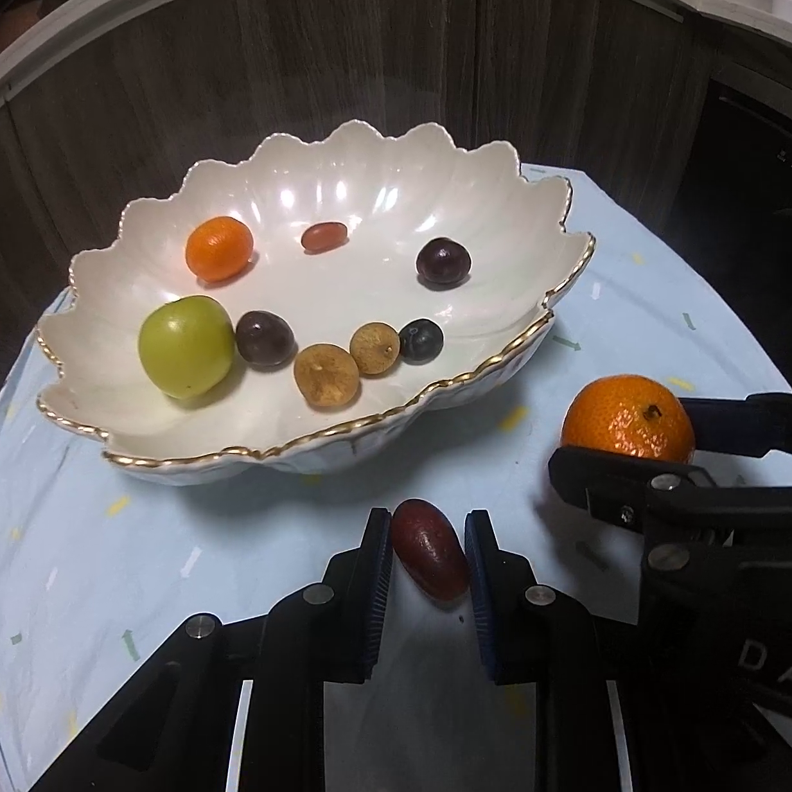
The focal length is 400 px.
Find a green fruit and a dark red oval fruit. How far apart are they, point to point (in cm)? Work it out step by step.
Green fruit: at (186, 346), depth ≈ 14.3 cm
Dark red oval fruit: at (430, 558), depth ≈ 10.7 cm
Difference across the image ≈ 12.5 cm
Depth difference = 14.3 - 10.7 = 3.6 cm
Straight-line distance = √(difference across the image² + depth difference²) = √(12.5² + 3.6²) = 13.0 cm
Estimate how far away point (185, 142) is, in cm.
31.2
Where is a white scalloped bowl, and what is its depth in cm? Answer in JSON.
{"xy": [498, 178], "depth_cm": 20.4}
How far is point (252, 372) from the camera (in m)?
0.179
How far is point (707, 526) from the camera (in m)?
0.058
